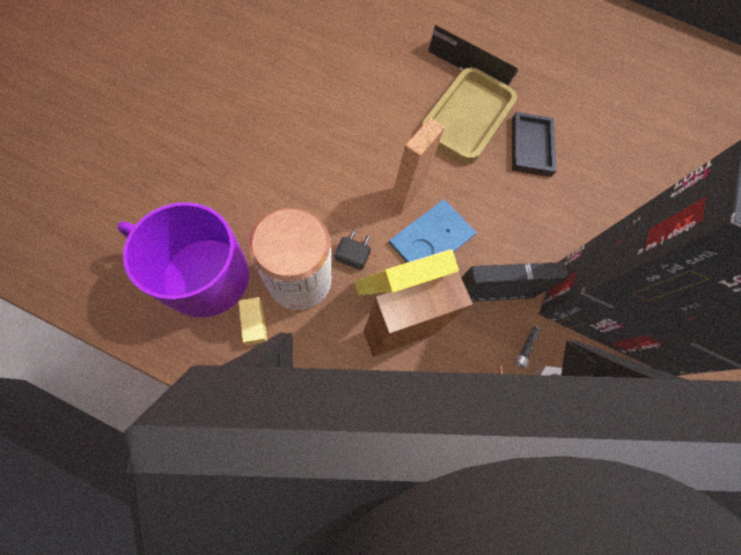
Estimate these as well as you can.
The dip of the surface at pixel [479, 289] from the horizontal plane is 90°.
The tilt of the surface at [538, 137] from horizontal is 0°.
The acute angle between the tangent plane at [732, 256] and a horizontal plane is 90°.
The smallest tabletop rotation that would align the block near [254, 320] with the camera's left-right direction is 78°.
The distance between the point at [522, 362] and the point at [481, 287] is 10.2 centimeters.
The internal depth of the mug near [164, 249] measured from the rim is 7.9 centimeters.
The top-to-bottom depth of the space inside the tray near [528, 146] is 0.8 centimeters.
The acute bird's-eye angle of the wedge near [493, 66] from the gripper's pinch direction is 30°.
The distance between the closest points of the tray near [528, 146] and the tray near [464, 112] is 0.8 centimeters.
